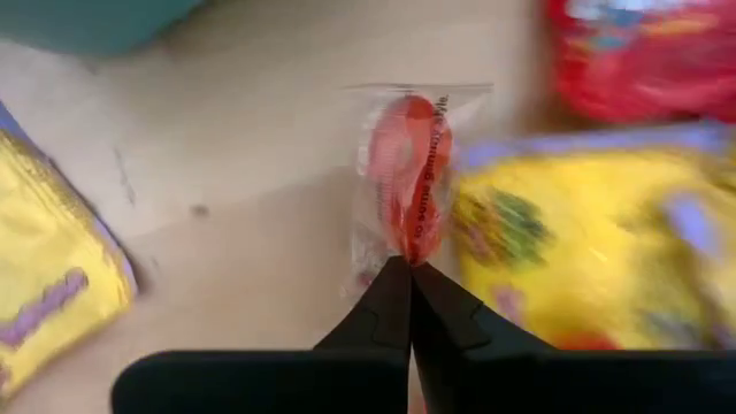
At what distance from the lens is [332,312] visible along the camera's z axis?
0.122m

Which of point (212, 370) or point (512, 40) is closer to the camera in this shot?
point (212, 370)

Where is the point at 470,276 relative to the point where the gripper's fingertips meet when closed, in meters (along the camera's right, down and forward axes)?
(0.021, 0.001, 0.006)

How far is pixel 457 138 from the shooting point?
12.4cm

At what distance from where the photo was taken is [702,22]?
0.354 ft

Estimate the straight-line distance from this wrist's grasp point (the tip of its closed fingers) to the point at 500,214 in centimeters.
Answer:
3.5

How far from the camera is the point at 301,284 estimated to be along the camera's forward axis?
12.1 cm

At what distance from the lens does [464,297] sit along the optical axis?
79mm

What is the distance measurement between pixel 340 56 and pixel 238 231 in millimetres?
66

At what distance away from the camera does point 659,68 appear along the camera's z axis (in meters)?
0.109

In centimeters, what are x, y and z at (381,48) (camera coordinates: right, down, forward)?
(0.3, -5.3, 12.2)

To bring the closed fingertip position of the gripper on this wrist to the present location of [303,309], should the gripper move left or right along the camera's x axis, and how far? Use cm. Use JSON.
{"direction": "left", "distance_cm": 3.2}

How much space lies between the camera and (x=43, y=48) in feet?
0.373

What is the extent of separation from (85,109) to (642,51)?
17.0 cm

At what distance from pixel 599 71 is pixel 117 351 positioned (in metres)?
0.172

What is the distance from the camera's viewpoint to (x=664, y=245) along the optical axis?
11.2 centimetres

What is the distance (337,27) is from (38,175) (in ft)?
0.342

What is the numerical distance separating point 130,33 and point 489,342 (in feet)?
0.408

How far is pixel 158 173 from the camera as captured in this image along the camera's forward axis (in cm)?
11.8

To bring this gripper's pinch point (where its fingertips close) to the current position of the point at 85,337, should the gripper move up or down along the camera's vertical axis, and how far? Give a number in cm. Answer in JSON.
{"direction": "down", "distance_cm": 2.1}

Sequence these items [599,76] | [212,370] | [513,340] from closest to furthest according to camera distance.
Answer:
1. [212,370]
2. [513,340]
3. [599,76]

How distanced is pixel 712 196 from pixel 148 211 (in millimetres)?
174

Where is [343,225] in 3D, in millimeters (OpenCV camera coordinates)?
(-9, 5, 122)

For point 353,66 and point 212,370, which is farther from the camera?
point 353,66

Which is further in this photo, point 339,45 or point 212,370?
point 339,45

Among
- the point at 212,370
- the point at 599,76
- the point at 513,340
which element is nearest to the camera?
the point at 212,370

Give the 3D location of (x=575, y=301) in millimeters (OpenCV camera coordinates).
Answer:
(64, 28, 115)
